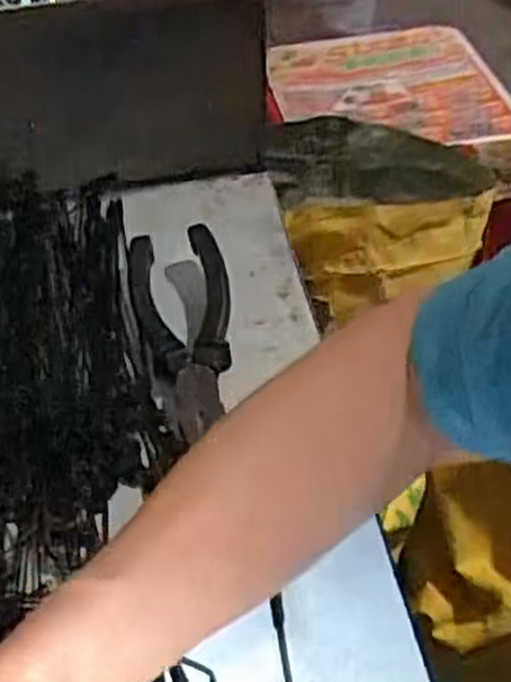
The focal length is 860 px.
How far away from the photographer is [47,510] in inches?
15.05

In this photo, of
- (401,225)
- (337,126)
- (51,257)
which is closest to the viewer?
(51,257)

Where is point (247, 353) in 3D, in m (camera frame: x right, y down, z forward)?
(-0.005, 0.007, 0.449)

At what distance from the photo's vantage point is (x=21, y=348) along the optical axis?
45.9cm

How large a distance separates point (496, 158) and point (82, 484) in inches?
32.66

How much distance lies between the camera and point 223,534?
0.284 metres

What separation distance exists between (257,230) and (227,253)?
0.032 meters

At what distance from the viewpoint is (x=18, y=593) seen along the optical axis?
35.4 cm

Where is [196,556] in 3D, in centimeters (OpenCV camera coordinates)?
(-1.9, 7.1, 27.7)

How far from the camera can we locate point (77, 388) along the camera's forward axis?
16.99 inches

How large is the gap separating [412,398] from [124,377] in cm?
17.5

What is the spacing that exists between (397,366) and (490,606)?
24.20 inches

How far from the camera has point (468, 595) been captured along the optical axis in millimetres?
855

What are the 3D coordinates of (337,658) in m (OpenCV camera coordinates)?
(0.032, 0.126, 0.334)

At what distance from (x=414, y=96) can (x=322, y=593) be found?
0.952m

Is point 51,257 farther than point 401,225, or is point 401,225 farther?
point 401,225

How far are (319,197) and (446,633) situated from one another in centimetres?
45.4

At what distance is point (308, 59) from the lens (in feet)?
3.993

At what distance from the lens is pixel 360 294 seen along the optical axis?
585mm

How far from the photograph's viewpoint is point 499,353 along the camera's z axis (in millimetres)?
292

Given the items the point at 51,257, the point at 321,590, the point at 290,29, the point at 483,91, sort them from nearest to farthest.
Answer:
the point at 321,590 < the point at 51,257 < the point at 483,91 < the point at 290,29

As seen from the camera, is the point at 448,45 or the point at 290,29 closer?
the point at 448,45
